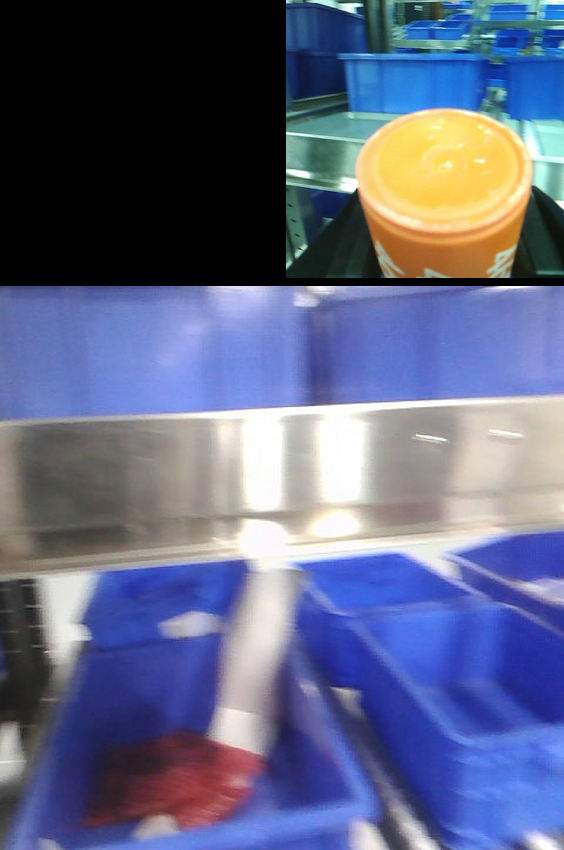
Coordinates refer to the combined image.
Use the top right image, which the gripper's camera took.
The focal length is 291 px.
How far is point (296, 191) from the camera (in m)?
0.744
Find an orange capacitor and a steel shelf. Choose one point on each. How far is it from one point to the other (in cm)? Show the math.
Orange capacitor: at (443, 172), depth ~ 7.8 cm
Steel shelf: at (307, 150), depth ~ 51.1 cm
Difference in the image plane ~ 23.6 cm
Depth difference = 51.1 - 7.8 = 43.3 cm
Total distance = sqrt(difference in the image plane**2 + depth difference**2) = sqrt(23.6**2 + 43.3**2) = 49.3 cm
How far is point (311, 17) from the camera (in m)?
0.925
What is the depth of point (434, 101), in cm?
71.4
